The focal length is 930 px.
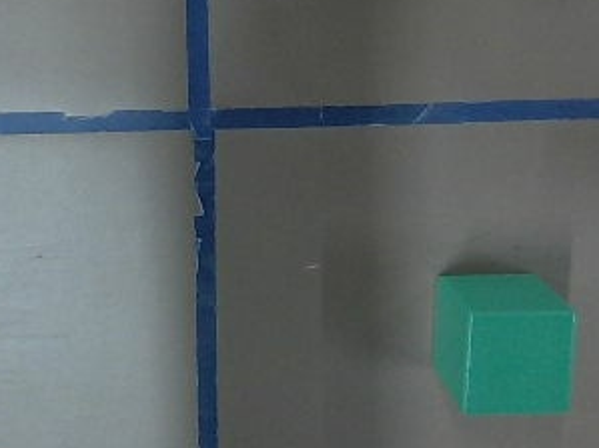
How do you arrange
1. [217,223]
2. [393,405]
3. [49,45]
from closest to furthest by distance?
[49,45], [217,223], [393,405]

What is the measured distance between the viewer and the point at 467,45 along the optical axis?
0.430 meters

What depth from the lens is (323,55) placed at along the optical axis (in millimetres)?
422

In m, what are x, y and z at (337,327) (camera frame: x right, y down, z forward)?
(0.018, 0.050, 0.463)

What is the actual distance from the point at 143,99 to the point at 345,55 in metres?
0.094

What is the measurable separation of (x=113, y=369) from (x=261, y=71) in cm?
16.2

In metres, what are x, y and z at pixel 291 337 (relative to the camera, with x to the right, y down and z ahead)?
(-0.004, 0.055, 0.461)

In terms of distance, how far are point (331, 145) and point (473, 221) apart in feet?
0.261

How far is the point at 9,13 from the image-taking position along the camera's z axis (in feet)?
1.297

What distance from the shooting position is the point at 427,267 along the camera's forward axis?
460 millimetres

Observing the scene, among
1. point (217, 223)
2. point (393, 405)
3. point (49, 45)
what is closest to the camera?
point (49, 45)

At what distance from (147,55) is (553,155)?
19.7 cm

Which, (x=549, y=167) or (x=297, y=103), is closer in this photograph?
(x=297, y=103)

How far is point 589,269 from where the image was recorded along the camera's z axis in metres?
0.473

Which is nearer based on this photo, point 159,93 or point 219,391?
point 159,93

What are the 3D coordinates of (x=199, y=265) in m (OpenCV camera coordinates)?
(-0.048, 0.020, 0.443)

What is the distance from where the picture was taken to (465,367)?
0.426m

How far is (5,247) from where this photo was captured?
427mm

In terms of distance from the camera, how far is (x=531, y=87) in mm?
441

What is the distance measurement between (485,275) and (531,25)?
0.121 meters

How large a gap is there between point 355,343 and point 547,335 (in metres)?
0.092

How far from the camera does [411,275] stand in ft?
1.511

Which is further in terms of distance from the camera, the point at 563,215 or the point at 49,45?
the point at 563,215
